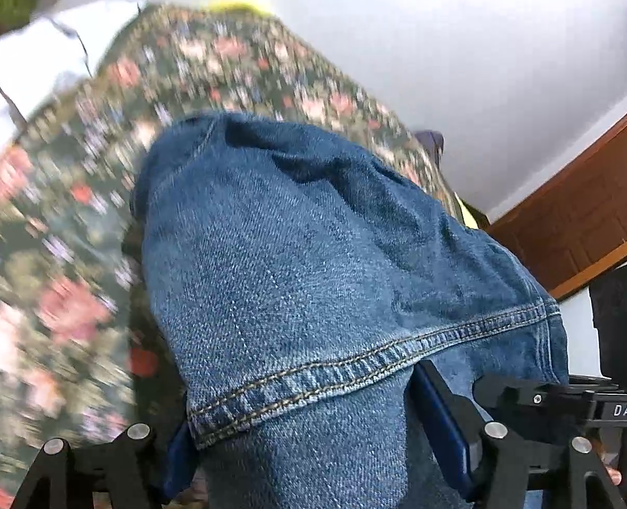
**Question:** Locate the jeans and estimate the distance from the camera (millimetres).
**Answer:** (316, 282), 124 mm

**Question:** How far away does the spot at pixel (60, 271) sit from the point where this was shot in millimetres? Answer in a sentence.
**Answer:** Measured from the camera, the spot at pixel (60, 271) is 214 mm away.

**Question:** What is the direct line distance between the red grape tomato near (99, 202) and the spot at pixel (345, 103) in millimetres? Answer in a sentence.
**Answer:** I can't spot any red grape tomato.

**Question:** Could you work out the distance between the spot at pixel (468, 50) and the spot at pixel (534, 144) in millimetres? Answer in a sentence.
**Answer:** Measured in 3D, the distance from the spot at pixel (468, 50) to the spot at pixel (534, 144) is 890 mm.

